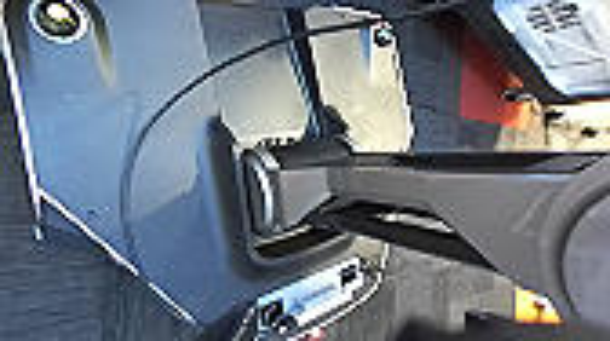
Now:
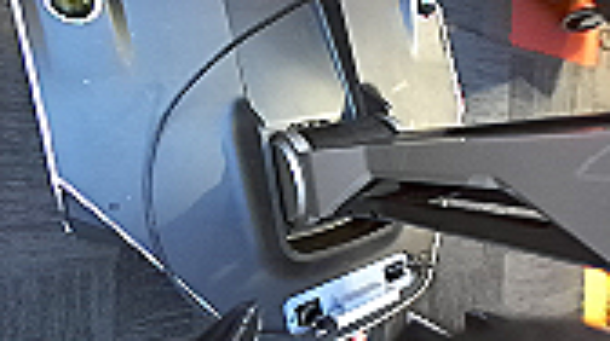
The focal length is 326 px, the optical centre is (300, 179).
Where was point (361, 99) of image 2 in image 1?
[323, 120]
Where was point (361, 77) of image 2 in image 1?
[324, 100]
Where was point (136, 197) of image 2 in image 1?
[114, 208]
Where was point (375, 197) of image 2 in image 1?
[333, 211]
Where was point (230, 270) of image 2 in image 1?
[200, 274]
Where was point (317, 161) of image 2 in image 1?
[284, 178]
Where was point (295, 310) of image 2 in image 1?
[261, 310]
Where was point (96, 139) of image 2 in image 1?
[76, 151]
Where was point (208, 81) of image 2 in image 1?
[186, 103]
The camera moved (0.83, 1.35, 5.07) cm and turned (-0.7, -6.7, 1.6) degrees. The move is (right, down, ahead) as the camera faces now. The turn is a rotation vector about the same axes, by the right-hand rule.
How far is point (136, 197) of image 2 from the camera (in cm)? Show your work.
Same point in image 1: (114, 208)
Lens distortion: small
Corrected for the turn = (114, 208) rotated by (0.7, 6.7, -1.6) degrees = (162, 207)
Parallax in x = 162 - 136 = 26 px
Pixels from centre = 162 - 300 = -138 px
Depth = (focal length * move right - pixels from centre * move ahead) / parallax = (326 * 0.83 - (-138) * 5.07) / 26 = (270.58 - (-699.66)) / 26 = 970.24 / 26 = 37.3 cm
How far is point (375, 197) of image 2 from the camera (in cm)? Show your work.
Same point in image 1: (333, 211)
Lens distortion: small
Corrected for the turn = (333, 211) rotated by (0.7, 6.7, -1.6) degrees = (373, 206)
Parallax in y = 206 - 197 = 9 px, too small to triangulate
Depth ~ 32.1 cm
